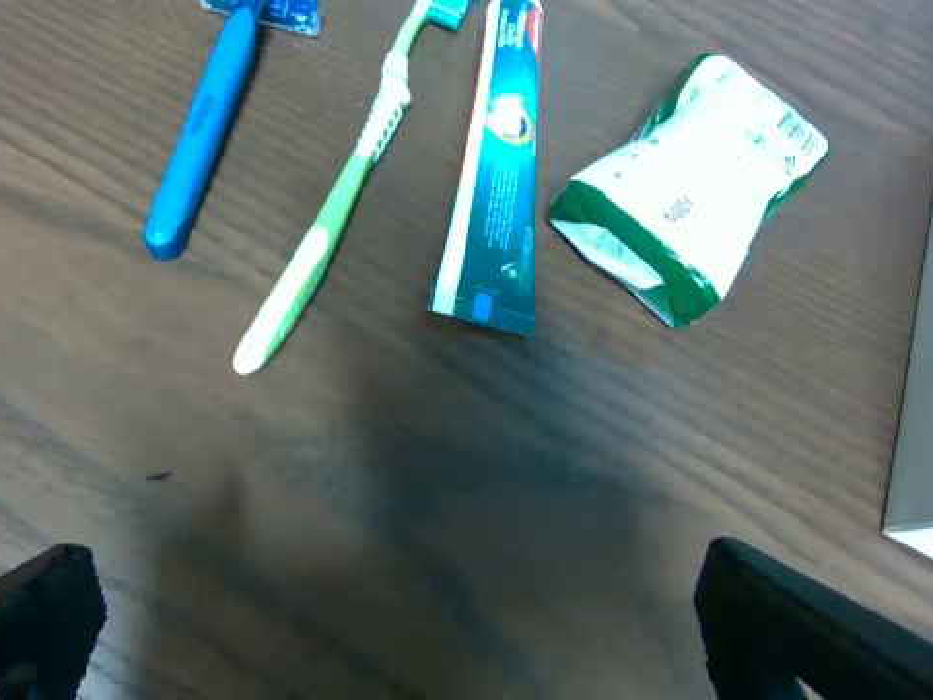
- Measured side to side, is the green Dettol soap packet located at (661, 210) larger than 7.2 cm?
= no
- Camera-to-toothpaste tube located at (484, 284) range (centimetres)?
= 19.1
- Depth reading at the green Dettol soap packet located at (661, 210) (centimetres)?
= 18.3
